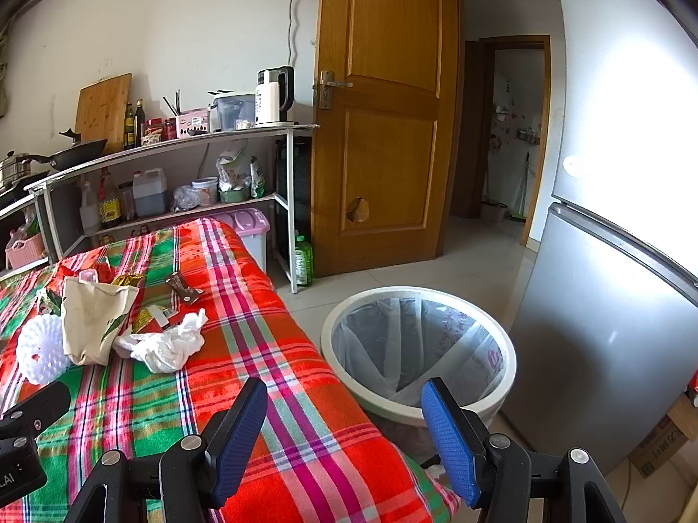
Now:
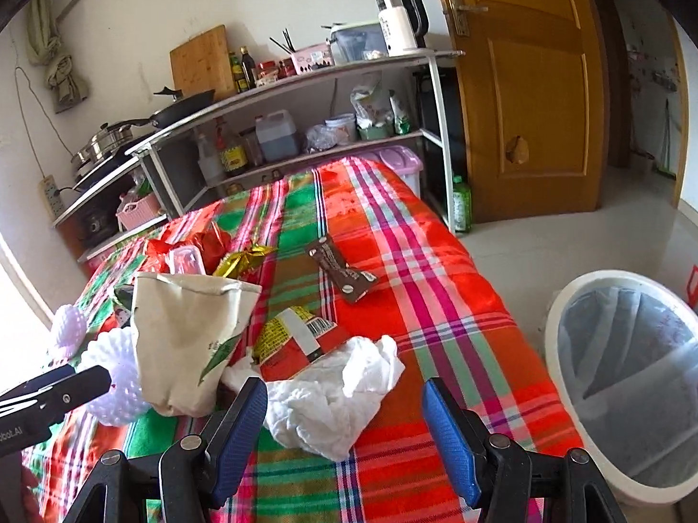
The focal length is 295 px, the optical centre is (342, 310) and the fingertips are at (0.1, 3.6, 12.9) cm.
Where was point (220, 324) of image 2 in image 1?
[114, 311]
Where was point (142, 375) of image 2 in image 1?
[66, 338]
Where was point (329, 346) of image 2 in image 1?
[174, 322]
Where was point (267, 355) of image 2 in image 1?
[140, 327]
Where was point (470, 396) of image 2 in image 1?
[250, 343]
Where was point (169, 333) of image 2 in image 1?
[84, 316]
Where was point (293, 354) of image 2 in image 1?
[154, 325]
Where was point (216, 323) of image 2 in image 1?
[111, 310]
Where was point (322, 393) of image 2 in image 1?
[168, 335]
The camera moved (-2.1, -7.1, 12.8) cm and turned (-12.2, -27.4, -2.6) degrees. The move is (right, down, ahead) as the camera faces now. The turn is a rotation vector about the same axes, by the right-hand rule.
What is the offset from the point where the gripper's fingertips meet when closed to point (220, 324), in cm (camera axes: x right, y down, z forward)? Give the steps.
Match in image 1: (114, 311)
Lens distortion: significant, but it mostly cancels in the depth
With the camera's turn undone = (114, 311) rotated by (12.2, 27.4, 2.6) degrees = (288, 247)
Shift in y = 247 - 324 = -77 px
Pixels from centre = 247 - 310 = -63 px
Depth = (focal length × move down - pixels from centre × move ahead) / shift = (295 × (-7.1) - (-63) × 12.8) / (-77) = (-2094.5 - (-806.4)) / (-77) = -1288.1 / (-77) = 16.7 cm
Right of the camera ≈ -7.3 cm
Down from the camera ≈ 0.9 cm
Offset = (right, down, depth) - fingertips = (-7.3, 0.9, 16.7) - (0.1, 3.6, 12.9) = (-7.4, -2.7, 3.8) cm
Between the fingers? no
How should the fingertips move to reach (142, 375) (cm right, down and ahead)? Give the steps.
Match in image 1: (66, 338)
Lens distortion: too large to triangulate
Depth by eye ≈ 14.2 cm
Right of the camera ≈ -11.8 cm
Down from the camera ≈ 3.8 cm
Offset = (right, down, depth) - fingertips = (-11.8, 3.8, 14.2) - (0.1, 3.6, 12.9) = (-11.9, 0.2, 1.3) cm
Between the fingers? no
